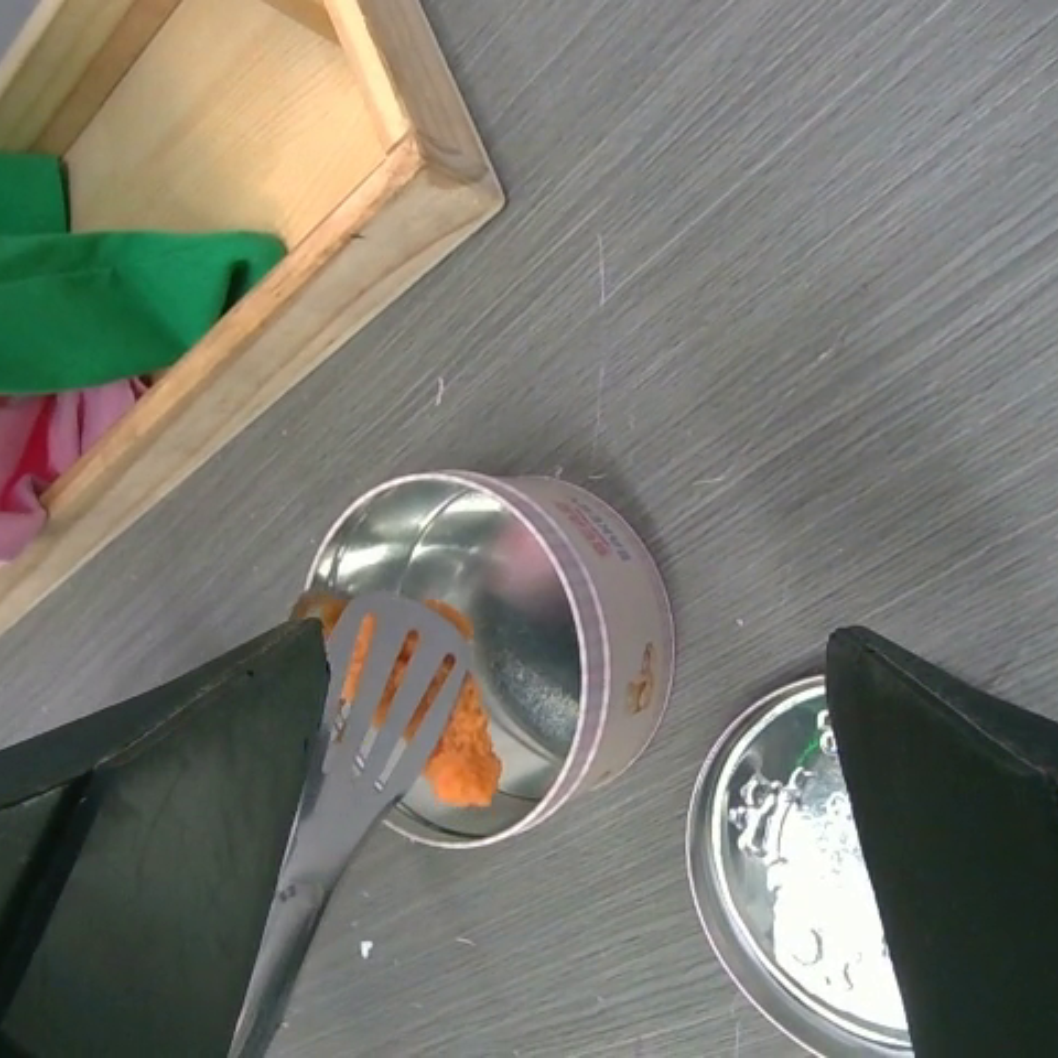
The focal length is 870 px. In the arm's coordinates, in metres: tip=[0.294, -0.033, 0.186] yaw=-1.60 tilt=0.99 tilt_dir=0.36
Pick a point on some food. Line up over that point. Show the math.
Food: at (461, 770)
Going straight down, the gripper lands at: (837, 593)
Offset right in the picture ≈ -0.087 m
Offset up in the picture ≈ -0.051 m
Picture right, in the arm's axes = (cos(yaw), sin(yaw)) = (cos(-1.60), sin(-1.60)) = (-0.029, -1.000)
Picture up, in the arm's axes = (-sin(yaw), cos(yaw)) = (1.000, -0.029)
Move = offset right × picture right + offset up × picture up = -0.087 × (-0.029, -1.000) + (-0.051) × (1.000, -0.029) = (-0.048, 0.088) m
Target = tip + move = (0.294, -0.033) + (-0.048, 0.088) = (0.246, 0.055) m
Distance to move = √((-0.048)² + 0.088²) = 0.100 m
Already lined up (within 0.02 m)? 0.100 ≥ 0.02, so no
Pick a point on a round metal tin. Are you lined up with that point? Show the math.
Round metal tin: at (781, 887)
Going straight down, the gripper lands at: (837, 593)
Offset right in the picture ≈ -0.022 m
Offset up in the picture ≈ -0.107 m
Picture right, in the arm's axes = (cos(yaw), sin(yaw)) = (cos(-1.60), sin(-1.60)) = (-0.029, -1.000)
Picture up, in the arm's axes = (-sin(yaw), cos(yaw)) = (1.000, -0.029)
Move = offset right × picture right + offset up × picture up = -0.022 × (-0.029, -1.000) + (-0.107) × (1.000, -0.029) = (-0.106, 0.025) m
Target = tip + move = (0.294, -0.033) + (-0.106, 0.025) = (0.188, -0.008) m
Distance to move = √((-0.106)² + 0.025²) = 0.109 m
Lined up (within 0.02 m)? 0.109 ≥ 0.02, so no
